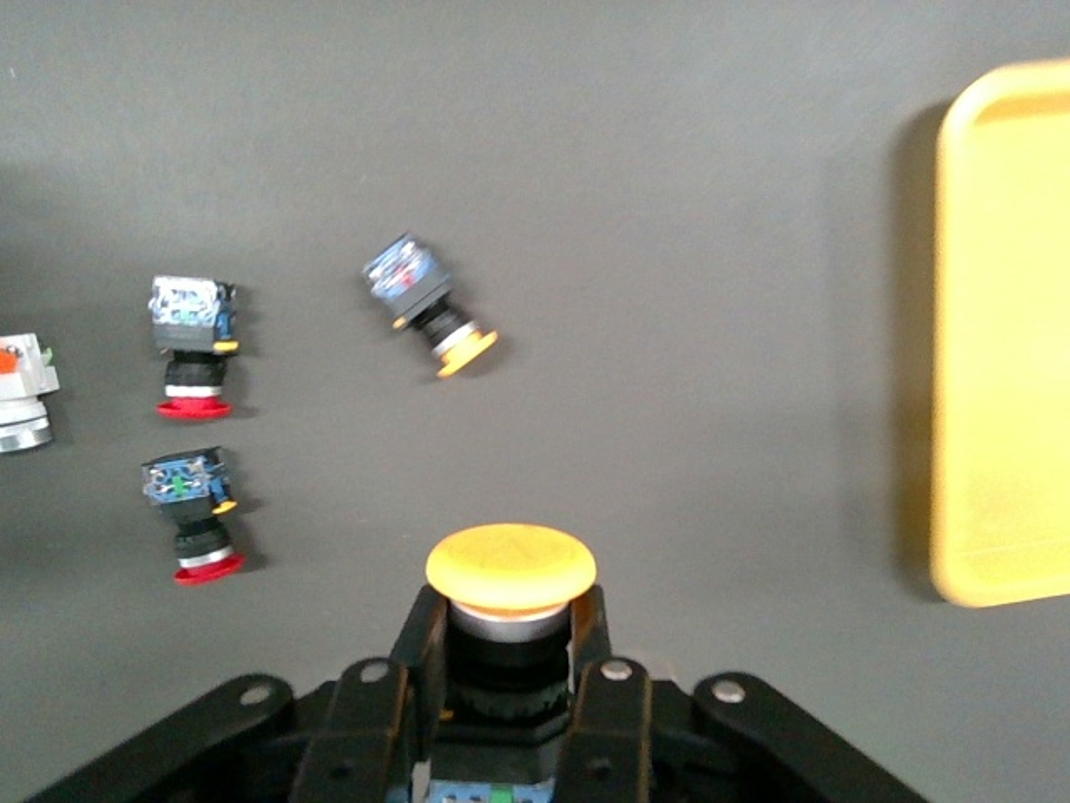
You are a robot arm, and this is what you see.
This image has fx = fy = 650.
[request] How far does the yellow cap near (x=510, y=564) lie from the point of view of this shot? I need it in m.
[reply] 0.142 m.
